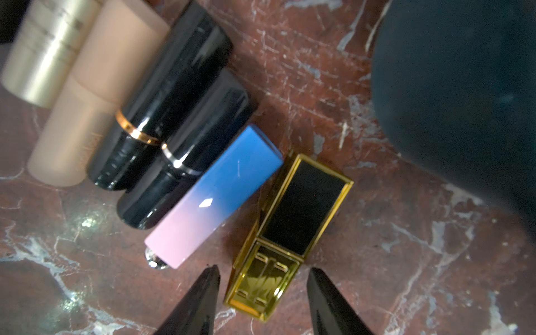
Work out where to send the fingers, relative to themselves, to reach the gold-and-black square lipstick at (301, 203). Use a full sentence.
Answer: My fingers reach the gold-and-black square lipstick at (301, 203) once I move 1.5 centimeters to the right, 4.4 centimeters up and 0.3 centimeters back.
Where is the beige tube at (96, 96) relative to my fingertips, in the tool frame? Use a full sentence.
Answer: The fingertips will meet the beige tube at (96, 96) after a gripper-frame move of 6.4 centimeters to the left, 7.9 centimeters up and 1.3 centimeters forward.
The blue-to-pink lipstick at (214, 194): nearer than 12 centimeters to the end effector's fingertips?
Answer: Yes.
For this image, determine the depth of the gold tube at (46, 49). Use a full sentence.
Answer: The distance from the camera to the gold tube at (46, 49) is 6.9 centimeters.
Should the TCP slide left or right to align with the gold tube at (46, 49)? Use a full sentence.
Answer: Relative to my fingers, the gold tube at (46, 49) is on my left.
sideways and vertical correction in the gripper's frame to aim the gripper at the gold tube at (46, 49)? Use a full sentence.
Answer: To center the gold tube at (46, 49) on the tool axis, the gripper moves 8.0 centimeters to the left and 9.3 centimeters up.
